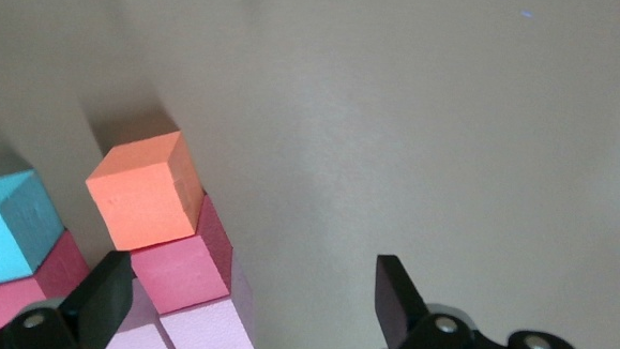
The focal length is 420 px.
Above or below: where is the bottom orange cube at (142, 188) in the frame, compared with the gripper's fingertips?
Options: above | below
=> above
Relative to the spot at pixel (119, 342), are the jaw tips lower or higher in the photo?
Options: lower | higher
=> higher
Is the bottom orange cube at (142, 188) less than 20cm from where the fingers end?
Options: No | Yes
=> Yes
